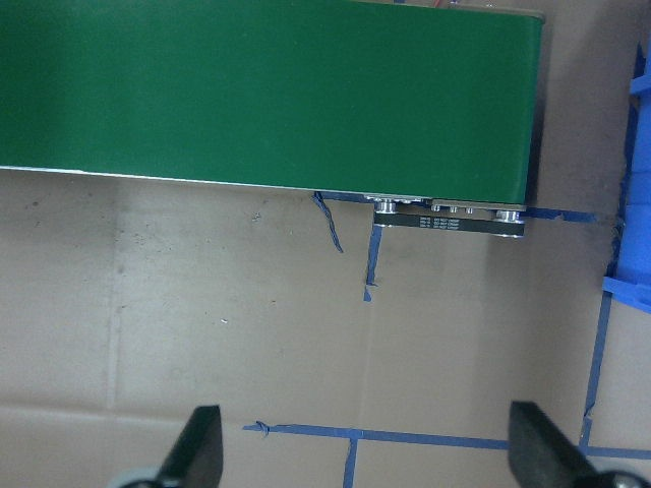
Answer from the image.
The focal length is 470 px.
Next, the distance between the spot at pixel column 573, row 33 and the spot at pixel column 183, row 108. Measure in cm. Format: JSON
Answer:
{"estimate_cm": 36.7}
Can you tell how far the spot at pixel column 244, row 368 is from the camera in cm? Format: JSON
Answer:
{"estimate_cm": 47.2}
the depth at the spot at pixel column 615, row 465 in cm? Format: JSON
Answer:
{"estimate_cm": 48.8}
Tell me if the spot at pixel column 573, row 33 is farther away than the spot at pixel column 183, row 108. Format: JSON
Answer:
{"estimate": true}
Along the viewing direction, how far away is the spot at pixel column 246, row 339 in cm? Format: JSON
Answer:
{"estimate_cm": 46.9}
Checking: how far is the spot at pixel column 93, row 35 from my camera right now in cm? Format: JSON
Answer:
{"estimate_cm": 37.3}
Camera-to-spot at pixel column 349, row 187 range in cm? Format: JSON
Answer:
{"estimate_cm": 38.5}
